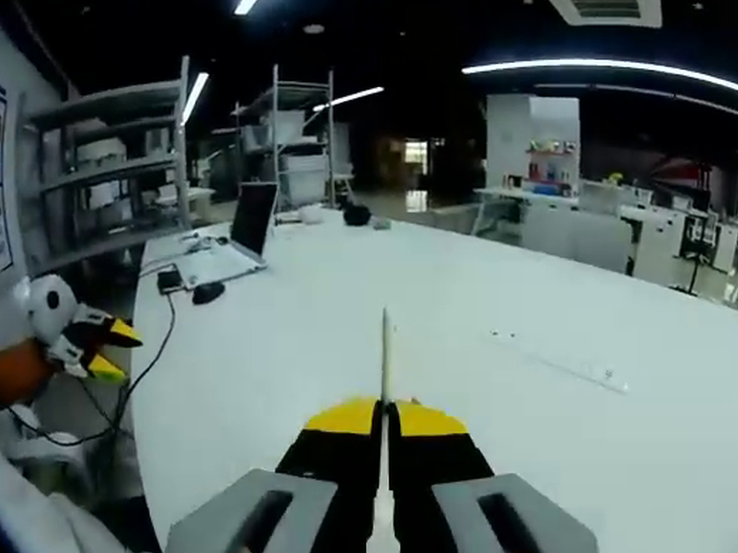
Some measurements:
How much more depth does the mouse at pixel (208, 292) have than pixel (482, 398) (m)?
=> 0.307 m.
Which is the far one, the long thin strip at pixel (560, 361) or the open laptop at pixel (247, 225)?
=> The open laptop.
In this picture, how far from the camera is pixel (419, 177) (m)?
=> 5.172 m.
